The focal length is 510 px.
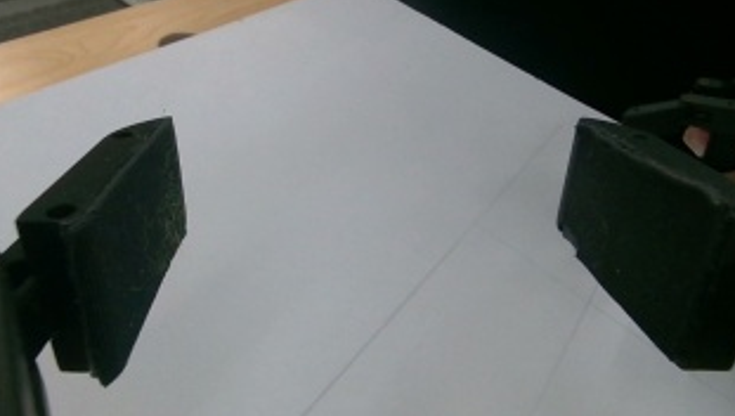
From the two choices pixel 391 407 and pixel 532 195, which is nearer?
pixel 391 407

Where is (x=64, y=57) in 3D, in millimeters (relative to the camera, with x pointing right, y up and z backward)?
(-264, 131, -427)

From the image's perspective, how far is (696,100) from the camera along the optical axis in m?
0.350

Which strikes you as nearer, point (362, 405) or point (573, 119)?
point (362, 405)

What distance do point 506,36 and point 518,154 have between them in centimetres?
83.6

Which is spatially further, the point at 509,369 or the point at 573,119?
the point at 573,119

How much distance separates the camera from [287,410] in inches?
9.92

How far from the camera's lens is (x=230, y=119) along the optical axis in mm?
391

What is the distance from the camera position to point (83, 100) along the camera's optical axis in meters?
0.364

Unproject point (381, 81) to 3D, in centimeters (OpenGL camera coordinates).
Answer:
(1.3, 12.0, -48.4)

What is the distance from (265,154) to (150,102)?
0.101 m

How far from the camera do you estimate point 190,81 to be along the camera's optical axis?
41.1cm

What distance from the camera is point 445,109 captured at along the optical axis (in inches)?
18.77

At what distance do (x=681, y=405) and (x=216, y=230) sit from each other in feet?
0.982

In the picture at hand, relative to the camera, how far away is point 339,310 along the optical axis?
11.80 inches

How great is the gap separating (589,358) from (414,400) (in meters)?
0.123

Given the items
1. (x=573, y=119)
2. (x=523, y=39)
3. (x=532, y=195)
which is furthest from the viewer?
(x=523, y=39)

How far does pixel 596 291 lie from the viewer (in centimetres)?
36.4

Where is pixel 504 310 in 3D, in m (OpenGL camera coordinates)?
(0.086, -0.065, -0.331)

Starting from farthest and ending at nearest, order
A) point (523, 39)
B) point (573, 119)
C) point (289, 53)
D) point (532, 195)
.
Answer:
point (523, 39), point (573, 119), point (289, 53), point (532, 195)

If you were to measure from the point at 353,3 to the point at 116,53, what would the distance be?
10.58 inches

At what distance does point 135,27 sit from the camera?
0.484 m

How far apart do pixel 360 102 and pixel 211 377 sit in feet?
0.902
